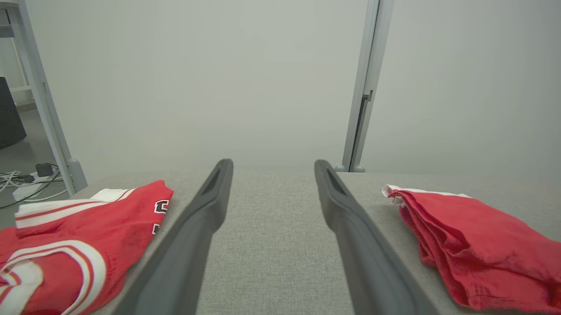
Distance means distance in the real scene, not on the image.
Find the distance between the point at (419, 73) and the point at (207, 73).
63.7 cm
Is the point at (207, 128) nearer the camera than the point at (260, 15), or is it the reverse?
the point at (260, 15)
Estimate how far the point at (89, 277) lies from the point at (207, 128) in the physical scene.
55.4 cm
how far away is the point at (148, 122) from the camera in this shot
68.6 cm
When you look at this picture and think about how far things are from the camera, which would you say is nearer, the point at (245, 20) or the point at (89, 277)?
the point at (89, 277)
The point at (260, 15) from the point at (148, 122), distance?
47.8 cm
